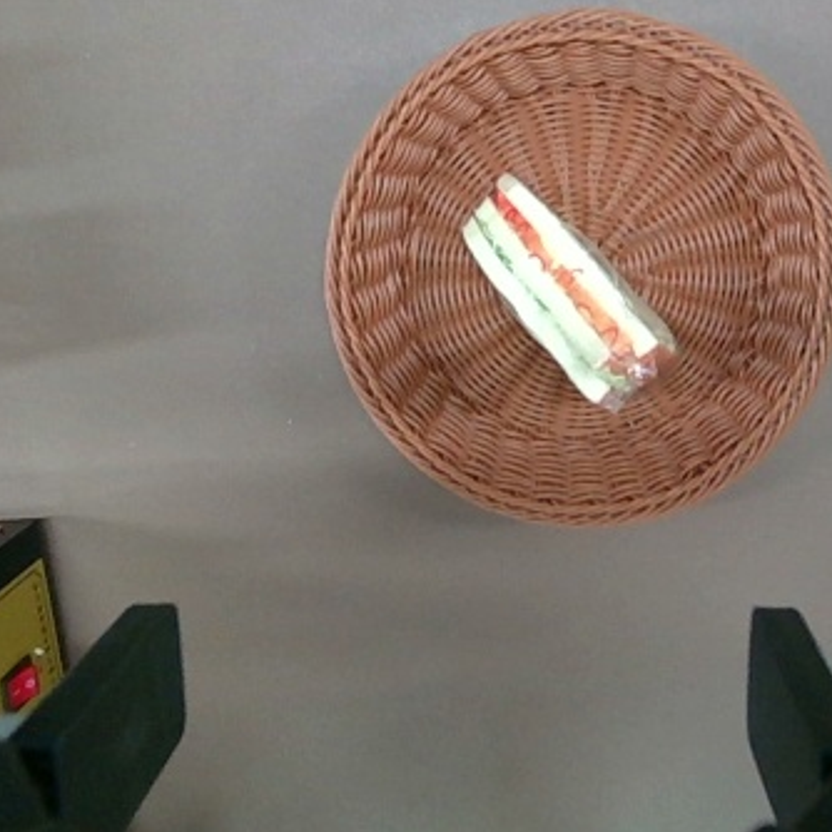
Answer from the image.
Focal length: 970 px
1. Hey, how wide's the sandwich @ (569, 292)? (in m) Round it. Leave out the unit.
0.05
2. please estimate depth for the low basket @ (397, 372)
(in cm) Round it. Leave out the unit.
58
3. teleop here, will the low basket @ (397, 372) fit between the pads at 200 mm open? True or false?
False
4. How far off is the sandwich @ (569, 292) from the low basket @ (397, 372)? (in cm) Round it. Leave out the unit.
13
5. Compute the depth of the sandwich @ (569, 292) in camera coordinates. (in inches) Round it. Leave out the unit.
20
